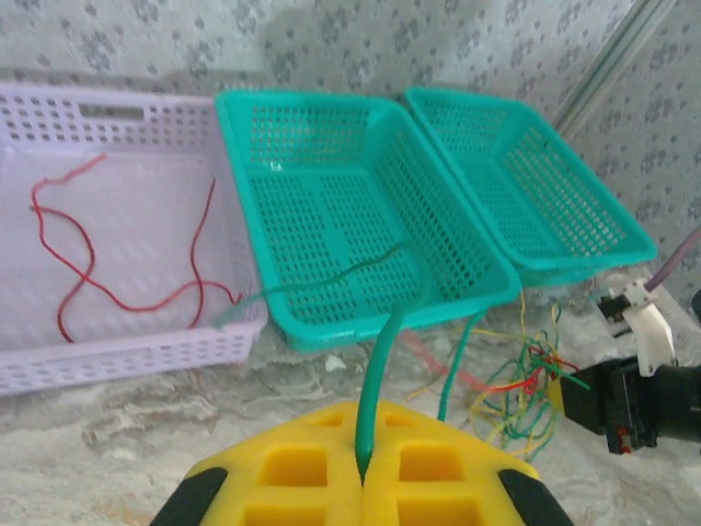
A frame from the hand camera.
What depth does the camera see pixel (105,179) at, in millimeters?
513 millimeters

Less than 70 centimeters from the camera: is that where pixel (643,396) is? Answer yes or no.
Yes

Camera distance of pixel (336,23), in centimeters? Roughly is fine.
59 centimeters

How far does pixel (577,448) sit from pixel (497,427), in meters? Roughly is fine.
0.10 meters

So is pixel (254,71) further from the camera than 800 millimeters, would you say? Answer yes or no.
No

